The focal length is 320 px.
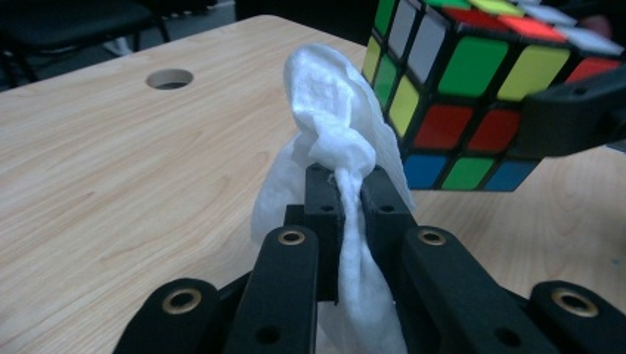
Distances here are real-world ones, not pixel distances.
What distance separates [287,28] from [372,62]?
42.4 cm

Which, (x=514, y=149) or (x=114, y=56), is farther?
(x=114, y=56)

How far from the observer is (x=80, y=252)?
0.194m

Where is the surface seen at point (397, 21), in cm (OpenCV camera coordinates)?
(2.8, -5.1, 10.5)

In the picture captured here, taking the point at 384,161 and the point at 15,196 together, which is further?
the point at 15,196

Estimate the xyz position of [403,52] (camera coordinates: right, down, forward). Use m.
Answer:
(0.028, -0.039, 0.100)

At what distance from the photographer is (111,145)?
10.48 inches

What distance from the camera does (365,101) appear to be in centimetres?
10.5

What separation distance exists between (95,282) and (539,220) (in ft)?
0.997

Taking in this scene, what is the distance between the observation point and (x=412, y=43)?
0.094 meters

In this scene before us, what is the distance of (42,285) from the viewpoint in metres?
0.178

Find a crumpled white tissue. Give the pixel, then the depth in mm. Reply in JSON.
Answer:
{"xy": [332, 126], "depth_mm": 98}

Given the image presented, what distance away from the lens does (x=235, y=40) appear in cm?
44.3

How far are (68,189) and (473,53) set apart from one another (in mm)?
266

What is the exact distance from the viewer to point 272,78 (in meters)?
0.370

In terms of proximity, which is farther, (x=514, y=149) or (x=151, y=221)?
(x=151, y=221)

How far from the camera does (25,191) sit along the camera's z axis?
0.224 m

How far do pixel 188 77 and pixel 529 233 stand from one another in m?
0.368
